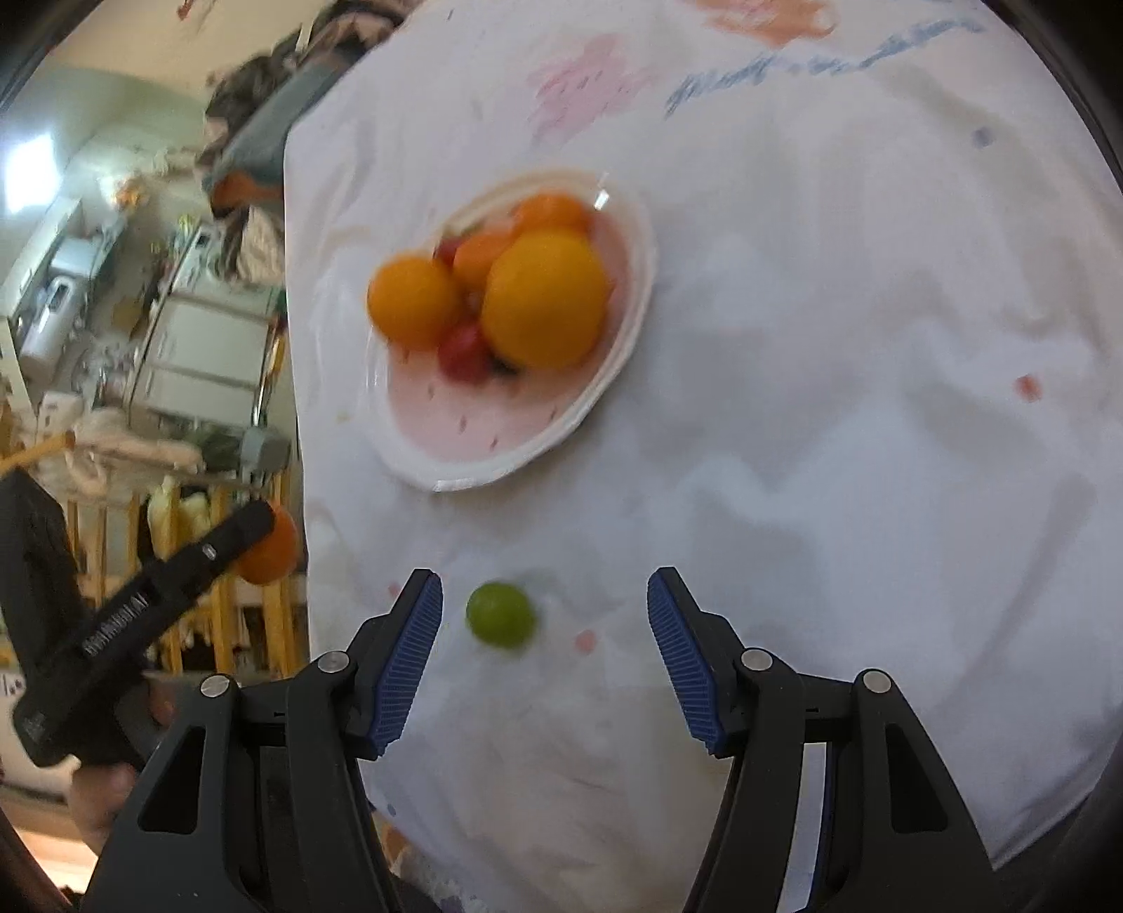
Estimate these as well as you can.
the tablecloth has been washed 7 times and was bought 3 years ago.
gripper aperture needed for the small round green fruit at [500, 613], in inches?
1.3
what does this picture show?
a gripper's view of a white-covered table with a plate of fruit, a loose green fruit and a second black gripper off to the left.
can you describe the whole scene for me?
a table covered with a white cloth holds a plate of orange and red fruit, with a small green fruit lying on the cloth nearby. two black gripper fingers with blue ridged pads reach in from the bottom, and another black gripper on the left is by an orange fruit. a cluttered room with what looks like a kitchen area is in the background.
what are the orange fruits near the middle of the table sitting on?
they're on an oval plate with a white rim and a pink center.
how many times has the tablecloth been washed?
7 times
